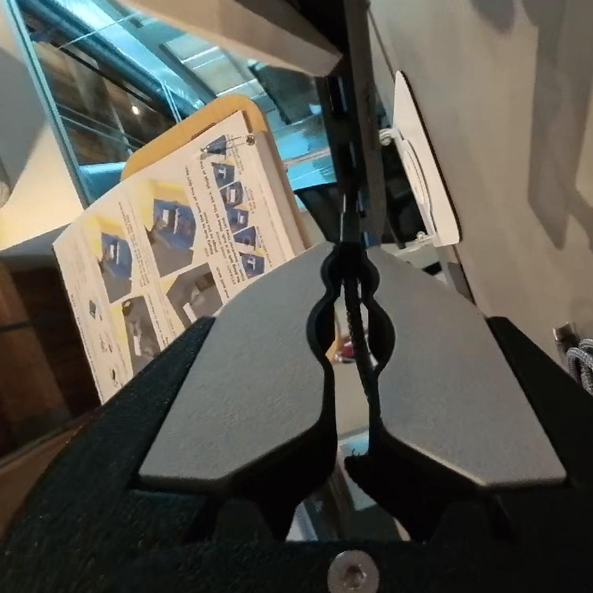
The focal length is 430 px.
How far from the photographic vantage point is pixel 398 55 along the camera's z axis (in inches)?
14.31

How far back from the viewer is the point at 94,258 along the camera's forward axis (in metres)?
0.664

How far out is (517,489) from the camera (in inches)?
2.32

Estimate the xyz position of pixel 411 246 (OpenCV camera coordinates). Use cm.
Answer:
(14.6, -6.3, 51.7)

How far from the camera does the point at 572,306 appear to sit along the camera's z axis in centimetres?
18.1

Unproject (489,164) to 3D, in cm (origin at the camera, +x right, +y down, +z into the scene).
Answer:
(11.0, -7.5, 22.8)

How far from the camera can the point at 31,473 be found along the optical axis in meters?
2.518

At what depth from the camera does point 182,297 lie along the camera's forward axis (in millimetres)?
571

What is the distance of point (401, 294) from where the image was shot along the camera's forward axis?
10.0cm

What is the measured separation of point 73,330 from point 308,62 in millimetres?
4282

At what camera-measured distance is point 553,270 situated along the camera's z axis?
0.623ft

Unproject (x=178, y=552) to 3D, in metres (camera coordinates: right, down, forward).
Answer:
(-0.013, 0.030, 0.054)

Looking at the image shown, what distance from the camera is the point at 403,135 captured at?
48.2 centimetres
